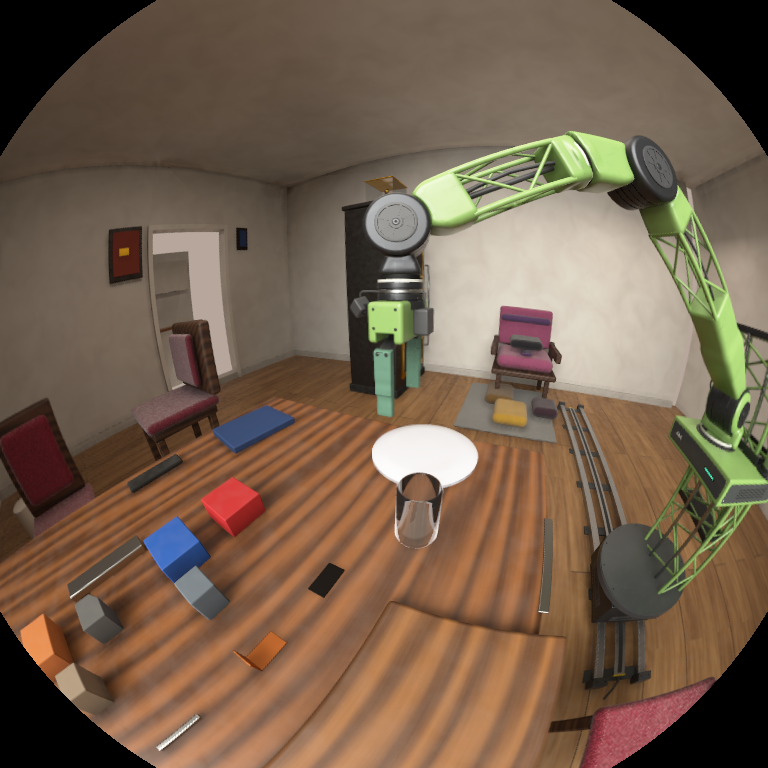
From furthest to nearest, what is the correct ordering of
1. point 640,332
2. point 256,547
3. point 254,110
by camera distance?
point 640,332 > point 254,110 > point 256,547

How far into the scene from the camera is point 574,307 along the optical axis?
8.225 feet

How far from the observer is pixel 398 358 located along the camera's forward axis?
267.2 cm

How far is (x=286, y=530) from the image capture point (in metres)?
0.413

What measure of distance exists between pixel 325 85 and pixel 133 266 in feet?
8.572

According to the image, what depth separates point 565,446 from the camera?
5.862 feet

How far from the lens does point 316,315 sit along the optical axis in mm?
4160

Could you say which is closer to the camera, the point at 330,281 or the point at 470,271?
the point at 470,271

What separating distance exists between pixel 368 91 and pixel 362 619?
3070 millimetres

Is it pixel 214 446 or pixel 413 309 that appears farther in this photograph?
pixel 214 446

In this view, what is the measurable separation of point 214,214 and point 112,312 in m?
1.849

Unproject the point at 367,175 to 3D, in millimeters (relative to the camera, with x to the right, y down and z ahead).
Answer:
(-232, -2933, 2988)

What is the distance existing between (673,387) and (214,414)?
4714 mm

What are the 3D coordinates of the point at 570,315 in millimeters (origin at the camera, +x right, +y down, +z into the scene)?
(2189, -804, 2561)

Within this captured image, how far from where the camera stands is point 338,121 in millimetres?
1818

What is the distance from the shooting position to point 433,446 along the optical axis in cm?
63.6

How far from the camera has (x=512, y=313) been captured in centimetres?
276.9

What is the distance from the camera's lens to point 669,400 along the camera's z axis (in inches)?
83.45

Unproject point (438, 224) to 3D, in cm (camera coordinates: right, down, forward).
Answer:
(6.7, -19.7, 28.8)

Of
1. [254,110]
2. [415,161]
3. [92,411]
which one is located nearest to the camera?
[254,110]

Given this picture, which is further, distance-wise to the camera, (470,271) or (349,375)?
(349,375)

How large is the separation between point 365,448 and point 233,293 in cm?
362.7

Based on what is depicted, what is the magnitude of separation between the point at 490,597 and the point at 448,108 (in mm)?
3262
